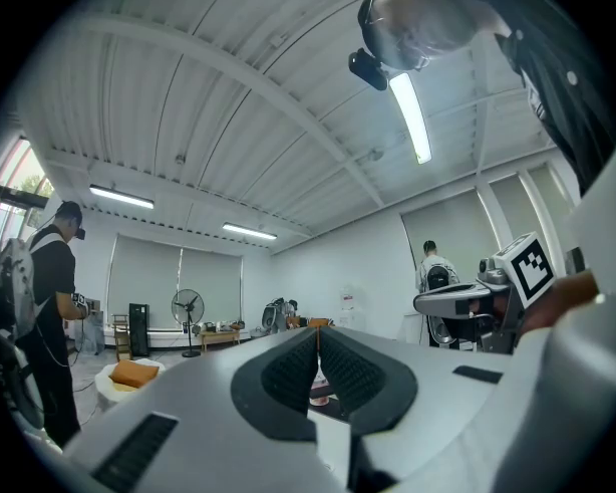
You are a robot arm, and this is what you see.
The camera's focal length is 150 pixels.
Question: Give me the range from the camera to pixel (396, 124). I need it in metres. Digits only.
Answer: 1.29

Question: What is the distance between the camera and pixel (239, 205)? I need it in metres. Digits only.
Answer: 2.56

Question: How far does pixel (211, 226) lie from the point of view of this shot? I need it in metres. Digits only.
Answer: 3.29

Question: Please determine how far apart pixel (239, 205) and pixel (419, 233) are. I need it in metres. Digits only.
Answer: 3.37

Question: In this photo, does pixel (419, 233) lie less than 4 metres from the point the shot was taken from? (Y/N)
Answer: Y

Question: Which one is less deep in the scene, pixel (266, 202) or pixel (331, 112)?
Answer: pixel (331, 112)

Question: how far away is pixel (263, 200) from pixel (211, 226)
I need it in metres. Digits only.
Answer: 1.71

